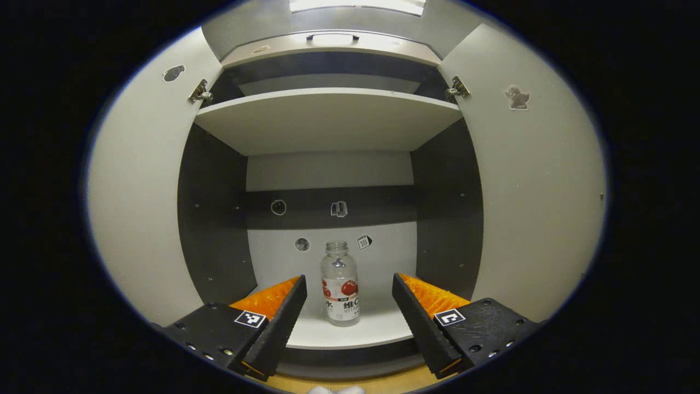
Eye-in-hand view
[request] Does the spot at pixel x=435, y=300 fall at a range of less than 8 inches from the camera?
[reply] Yes
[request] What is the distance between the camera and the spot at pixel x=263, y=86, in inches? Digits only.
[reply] 11.3
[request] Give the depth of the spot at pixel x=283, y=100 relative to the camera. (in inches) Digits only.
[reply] 7.9
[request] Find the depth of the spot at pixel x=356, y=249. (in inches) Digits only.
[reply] 17.4
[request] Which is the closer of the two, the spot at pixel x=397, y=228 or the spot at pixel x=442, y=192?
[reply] spot at pixel x=442, y=192
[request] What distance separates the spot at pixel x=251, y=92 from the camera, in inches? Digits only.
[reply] 11.7
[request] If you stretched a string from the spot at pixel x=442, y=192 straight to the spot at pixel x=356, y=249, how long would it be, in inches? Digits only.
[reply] 10.4
